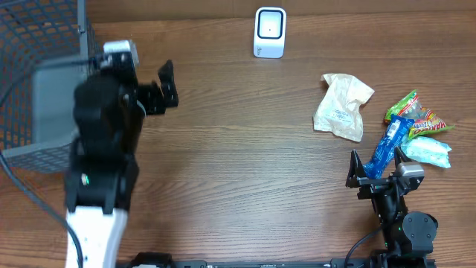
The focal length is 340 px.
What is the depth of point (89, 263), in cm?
41.1
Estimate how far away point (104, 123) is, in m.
0.43
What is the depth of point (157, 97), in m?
0.56
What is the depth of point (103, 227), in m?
0.42
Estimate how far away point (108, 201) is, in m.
0.43
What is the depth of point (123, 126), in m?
0.47
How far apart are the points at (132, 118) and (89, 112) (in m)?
0.10
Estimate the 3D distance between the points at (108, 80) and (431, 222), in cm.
56.7
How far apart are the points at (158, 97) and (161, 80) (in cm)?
3.1
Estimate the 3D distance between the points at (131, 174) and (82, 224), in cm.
8.6
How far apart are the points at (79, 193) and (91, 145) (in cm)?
6.5
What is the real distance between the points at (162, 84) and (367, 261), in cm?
54.8
